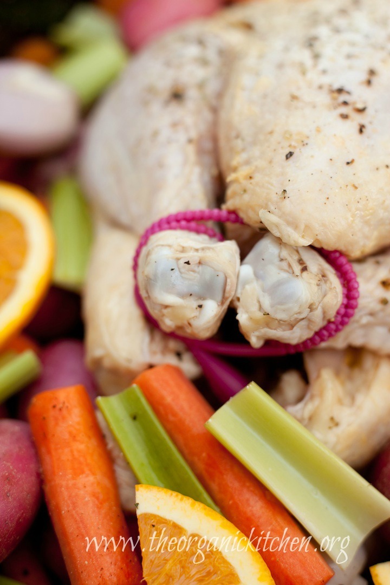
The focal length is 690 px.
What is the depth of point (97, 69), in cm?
33.7
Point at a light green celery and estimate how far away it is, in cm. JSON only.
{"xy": [149, 445], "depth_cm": 22.5}
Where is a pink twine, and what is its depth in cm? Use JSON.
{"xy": [270, 345], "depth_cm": 23.1}
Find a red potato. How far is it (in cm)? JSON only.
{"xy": [59, 372], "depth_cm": 27.3}
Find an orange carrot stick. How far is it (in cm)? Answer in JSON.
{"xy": [36, 51], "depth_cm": 35.7}
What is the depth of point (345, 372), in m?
0.24
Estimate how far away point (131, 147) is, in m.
0.27
